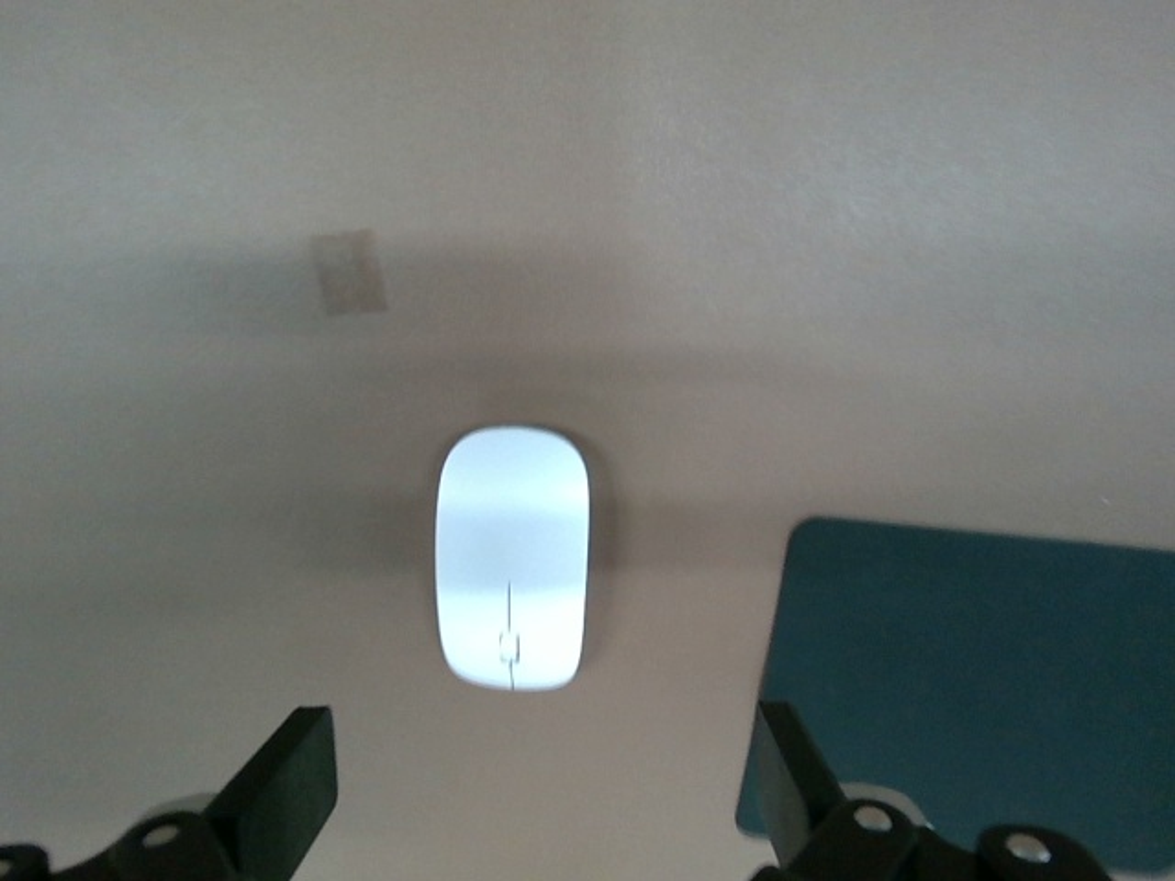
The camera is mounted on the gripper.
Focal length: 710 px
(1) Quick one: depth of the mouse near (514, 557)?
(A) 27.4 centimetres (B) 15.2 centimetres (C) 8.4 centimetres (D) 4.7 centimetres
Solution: A
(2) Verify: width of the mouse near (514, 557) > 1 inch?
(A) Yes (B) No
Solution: A
